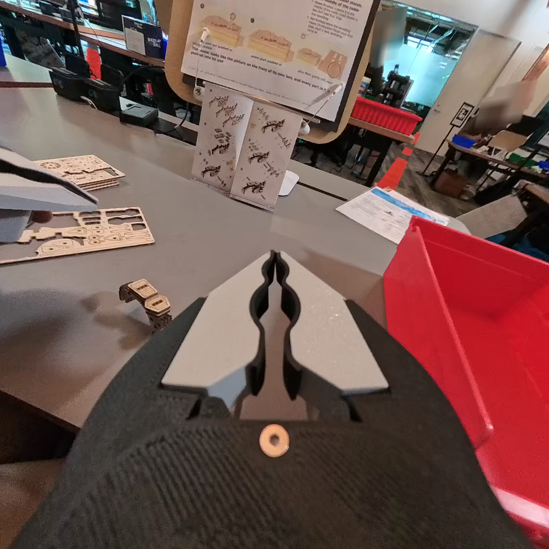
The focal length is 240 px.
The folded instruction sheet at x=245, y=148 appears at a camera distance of 43.3cm.
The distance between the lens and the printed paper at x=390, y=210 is 61.2cm.
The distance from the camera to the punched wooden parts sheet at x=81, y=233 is 29.9cm.
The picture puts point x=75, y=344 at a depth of 20.6cm.
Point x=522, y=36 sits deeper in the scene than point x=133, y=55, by 275.0cm.
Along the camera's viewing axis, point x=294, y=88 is 41.5cm out.
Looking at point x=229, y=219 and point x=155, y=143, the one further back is point x=155, y=143.
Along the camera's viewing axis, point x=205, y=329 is 8.1cm out.
